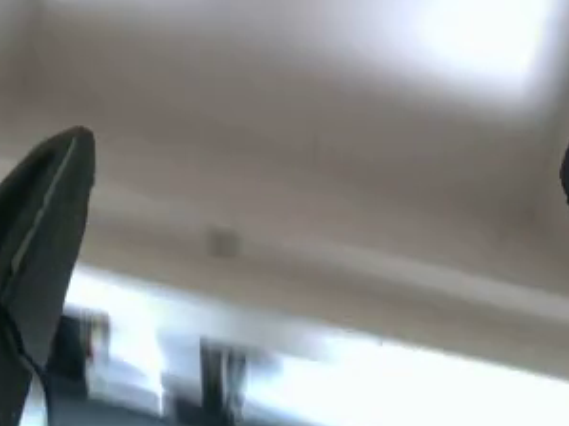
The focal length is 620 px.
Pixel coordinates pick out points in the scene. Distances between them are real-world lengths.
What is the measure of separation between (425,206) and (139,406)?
0.688ft

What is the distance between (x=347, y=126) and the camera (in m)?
0.381

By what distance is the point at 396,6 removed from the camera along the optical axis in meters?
0.349

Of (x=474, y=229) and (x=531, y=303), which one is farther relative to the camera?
(x=474, y=229)

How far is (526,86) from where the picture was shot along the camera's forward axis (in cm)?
36.0

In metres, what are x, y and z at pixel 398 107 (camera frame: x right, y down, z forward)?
(0.069, -0.065, 0.374)

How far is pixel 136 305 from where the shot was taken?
0.241m

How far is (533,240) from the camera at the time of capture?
1.137 feet

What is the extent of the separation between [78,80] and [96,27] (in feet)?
0.116

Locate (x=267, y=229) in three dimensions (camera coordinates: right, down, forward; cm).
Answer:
(-0.8, 0.7, 29.0)

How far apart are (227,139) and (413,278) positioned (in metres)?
0.162

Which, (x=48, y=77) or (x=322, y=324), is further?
(x=48, y=77)

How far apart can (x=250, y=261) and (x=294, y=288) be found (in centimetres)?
2.3

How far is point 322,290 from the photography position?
0.262 metres

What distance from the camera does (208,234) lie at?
0.275 m

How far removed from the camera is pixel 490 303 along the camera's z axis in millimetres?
278

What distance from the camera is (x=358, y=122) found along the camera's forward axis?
37.9 centimetres

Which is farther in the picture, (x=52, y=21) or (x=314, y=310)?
(x=52, y=21)

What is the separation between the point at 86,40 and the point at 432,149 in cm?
22.1

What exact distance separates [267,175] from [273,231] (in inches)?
3.99

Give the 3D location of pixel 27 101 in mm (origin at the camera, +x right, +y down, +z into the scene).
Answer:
(-153, -67, 366)
